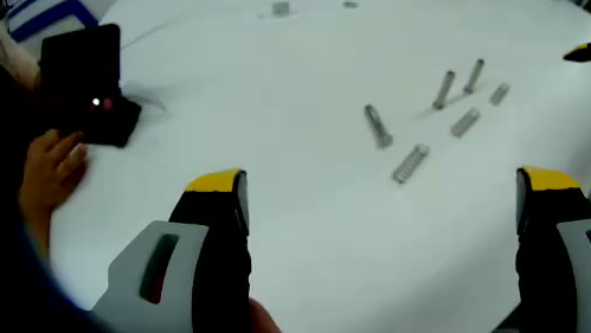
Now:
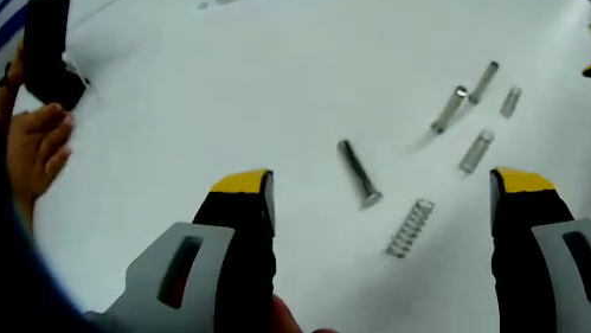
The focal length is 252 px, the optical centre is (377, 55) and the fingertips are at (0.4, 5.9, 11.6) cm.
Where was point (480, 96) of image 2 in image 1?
[474, 87]
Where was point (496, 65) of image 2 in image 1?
[482, 62]
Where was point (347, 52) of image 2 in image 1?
[376, 54]
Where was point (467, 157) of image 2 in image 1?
[457, 123]
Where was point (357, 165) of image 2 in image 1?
[376, 118]
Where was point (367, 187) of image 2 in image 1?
[382, 133]
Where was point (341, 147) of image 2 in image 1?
[365, 110]
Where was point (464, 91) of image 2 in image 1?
[455, 73]
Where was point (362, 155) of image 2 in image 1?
[380, 116]
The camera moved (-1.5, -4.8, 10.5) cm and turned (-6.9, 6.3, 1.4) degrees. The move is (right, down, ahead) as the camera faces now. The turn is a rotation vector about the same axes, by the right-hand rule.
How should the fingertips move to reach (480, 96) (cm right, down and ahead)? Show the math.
In image 1: (474, 87)
Lens distortion: small
With the camera's turn undone = (474, 87) rotated by (6.9, -6.3, -1.4) degrees = (443, 54)
Shift in y = 54 - 96 = -42 px
Pixels from centre = 54 - 55 = -1 px
Depth = (focal length * move down - pixels from centre * move ahead) / shift = (252 * (-4.8) - (-1) * 10.5) / (-42) = (-1209.6 - (-10.5)) / (-42) = -1199.1 / (-42) = 28.5 cm
Right of the camera: about 12.4 cm
Down from the camera: about 5.0 cm
Offset = (right, down, depth) - fingertips = (12.4, 5.0, 28.5) - (0.4, 5.9, 11.6) = (12.0, -0.9, 16.9) cm
Would the fingertips close on that exact spot? no
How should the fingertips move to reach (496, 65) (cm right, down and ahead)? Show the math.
In image 1: (482, 62)
Lens distortion: small
With the camera's turn undone = (482, 62) rotated by (6.9, -6.3, -1.4) degrees = (451, 30)
Shift in x = 451 - 496 = -45 px
Pixels from centre = 451 - 377 = 74 px
Depth = (focal length * move right - pixels from centre * move ahead) / shift = (252 * (-1.5) - 74 * 10.5) / (-45) = (-378 - 777) / (-45) = -1155 / (-45) = 25.7 cm
Right of the camera: about 13.1 cm
Down from the camera: about 1.1 cm
Offset = (right, down, depth) - fingertips = (13.1, 1.1, 25.7) - (0.4, 5.9, 11.6) = (12.7, -4.8, 14.1) cm
Would the fingertips close on that exact spot? no
